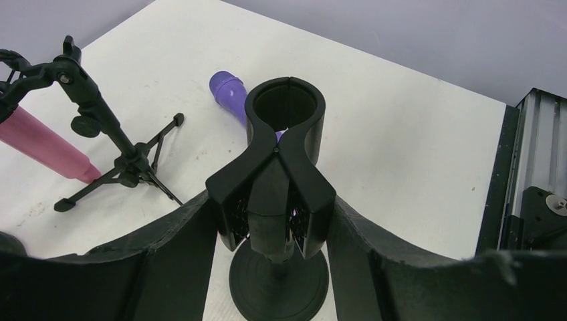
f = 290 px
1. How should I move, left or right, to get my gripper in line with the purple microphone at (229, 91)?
left
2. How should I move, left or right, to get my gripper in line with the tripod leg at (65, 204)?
left
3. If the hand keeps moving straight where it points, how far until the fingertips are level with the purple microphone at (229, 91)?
26.6 centimetres
